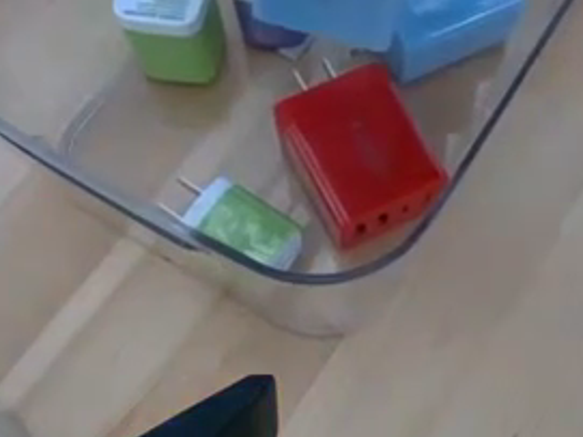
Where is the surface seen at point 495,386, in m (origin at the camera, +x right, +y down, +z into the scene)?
(0.077, 0.063, 0.252)

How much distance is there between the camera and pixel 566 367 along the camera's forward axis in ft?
0.828

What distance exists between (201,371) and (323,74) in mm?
136

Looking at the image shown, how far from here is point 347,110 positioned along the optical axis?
10.67 inches

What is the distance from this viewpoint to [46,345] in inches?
10.70

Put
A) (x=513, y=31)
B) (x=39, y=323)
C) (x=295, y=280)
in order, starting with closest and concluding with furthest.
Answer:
(x=295, y=280) < (x=39, y=323) < (x=513, y=31)

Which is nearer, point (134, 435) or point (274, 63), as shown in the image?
point (134, 435)

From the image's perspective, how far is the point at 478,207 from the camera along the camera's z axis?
0.280 meters

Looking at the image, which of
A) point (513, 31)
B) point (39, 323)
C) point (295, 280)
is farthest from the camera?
point (513, 31)

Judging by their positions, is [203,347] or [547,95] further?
[547,95]

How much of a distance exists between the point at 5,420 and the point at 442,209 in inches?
7.16

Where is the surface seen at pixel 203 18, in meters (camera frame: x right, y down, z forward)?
(-0.032, -0.075, 0.281)

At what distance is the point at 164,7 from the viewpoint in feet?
0.915

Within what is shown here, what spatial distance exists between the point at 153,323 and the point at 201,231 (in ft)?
0.141

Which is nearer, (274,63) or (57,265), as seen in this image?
(57,265)

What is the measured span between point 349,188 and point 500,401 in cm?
9.8

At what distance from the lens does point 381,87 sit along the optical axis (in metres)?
0.273

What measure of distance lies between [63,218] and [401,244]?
13.4cm

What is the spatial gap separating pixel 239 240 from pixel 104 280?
0.204ft

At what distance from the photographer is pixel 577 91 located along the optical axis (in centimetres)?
29.9

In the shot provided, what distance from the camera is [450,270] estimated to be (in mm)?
271

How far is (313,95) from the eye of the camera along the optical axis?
27.4cm

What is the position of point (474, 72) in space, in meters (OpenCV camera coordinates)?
(0.080, -0.064, 0.304)
